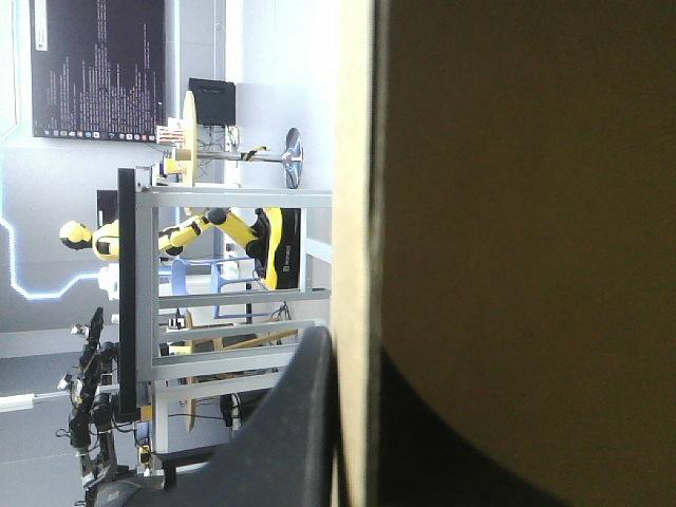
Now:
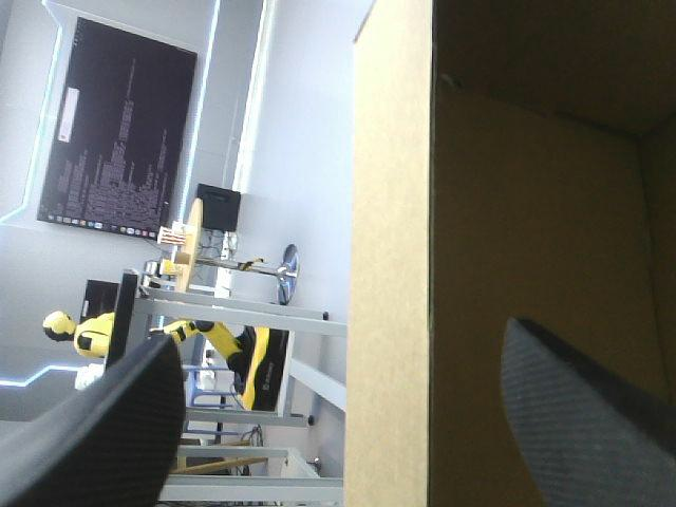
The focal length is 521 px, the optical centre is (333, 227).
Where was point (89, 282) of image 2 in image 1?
[98, 192]
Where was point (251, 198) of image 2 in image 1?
[246, 86]
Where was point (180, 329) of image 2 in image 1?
[193, 223]
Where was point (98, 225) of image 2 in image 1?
[96, 134]
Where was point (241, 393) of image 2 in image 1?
[263, 277]
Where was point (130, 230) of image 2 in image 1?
[129, 136]
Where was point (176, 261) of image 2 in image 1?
[178, 158]
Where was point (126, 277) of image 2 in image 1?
[121, 172]
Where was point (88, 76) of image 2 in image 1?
out of view
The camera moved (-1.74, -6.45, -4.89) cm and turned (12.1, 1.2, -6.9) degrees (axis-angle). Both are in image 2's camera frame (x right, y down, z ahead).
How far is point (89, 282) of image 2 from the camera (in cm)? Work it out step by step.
Same point in image 1: (98, 192)
Lens distortion: small
With the camera's turn undone = (98, 192) rotated by (-12.1, -1.2, 6.9) degrees = (83, 273)
Disparity in y = 273 - 282 = -9 px, too small to triangulate
Depth by eye: about 470.7 cm
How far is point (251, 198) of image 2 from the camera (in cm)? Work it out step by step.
Same point in image 1: (246, 86)
Lens distortion: small
With the camera's turn undone = (246, 86) rotated by (-12.1, -1.2, 6.9) degrees = (249, 189)
Disparity in y = 189 - 198 = -9 px, too small to triangulate
Depth by eye: about 473.3 cm
